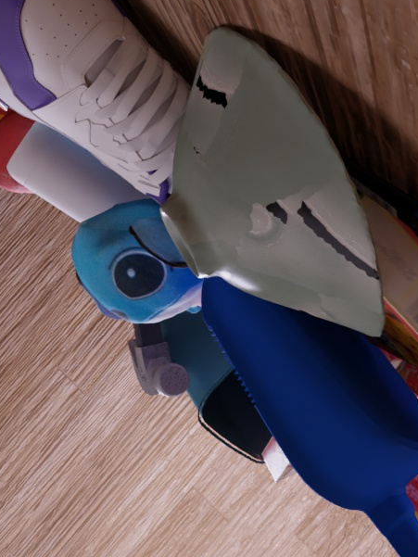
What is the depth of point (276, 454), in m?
0.854
